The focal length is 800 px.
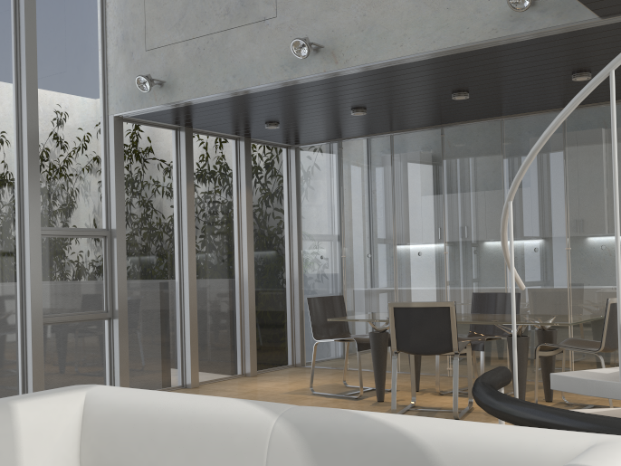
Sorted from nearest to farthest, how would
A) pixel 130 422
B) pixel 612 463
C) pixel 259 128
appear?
pixel 612 463 → pixel 130 422 → pixel 259 128

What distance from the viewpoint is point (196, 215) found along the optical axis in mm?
8602

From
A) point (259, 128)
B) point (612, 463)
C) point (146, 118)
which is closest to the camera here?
point (612, 463)

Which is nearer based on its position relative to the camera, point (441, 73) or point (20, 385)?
point (441, 73)

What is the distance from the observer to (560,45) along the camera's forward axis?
217 inches

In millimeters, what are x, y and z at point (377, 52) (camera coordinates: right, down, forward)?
(487, -1312, 5871)

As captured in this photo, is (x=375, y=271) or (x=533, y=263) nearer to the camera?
(x=533, y=263)

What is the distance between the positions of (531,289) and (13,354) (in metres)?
4.88

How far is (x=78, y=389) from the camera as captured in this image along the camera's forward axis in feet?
11.7

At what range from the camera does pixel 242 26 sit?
21.9 ft

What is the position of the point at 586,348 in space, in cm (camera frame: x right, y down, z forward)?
(221, 93, 633)

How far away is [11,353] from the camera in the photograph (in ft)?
22.3

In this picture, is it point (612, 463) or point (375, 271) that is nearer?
point (612, 463)

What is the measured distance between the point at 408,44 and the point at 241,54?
1598mm

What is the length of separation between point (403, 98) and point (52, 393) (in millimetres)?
4569

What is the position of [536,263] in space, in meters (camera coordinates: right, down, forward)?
(2.26, 0.31, 7.95)

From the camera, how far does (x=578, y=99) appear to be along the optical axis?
282 cm

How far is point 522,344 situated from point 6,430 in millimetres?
4191

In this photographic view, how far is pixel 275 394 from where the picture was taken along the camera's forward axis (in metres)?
7.72

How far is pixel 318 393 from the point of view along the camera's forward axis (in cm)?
759

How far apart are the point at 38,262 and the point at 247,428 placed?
456cm

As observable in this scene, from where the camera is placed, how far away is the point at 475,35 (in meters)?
5.40

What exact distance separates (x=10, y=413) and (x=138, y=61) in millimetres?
4793
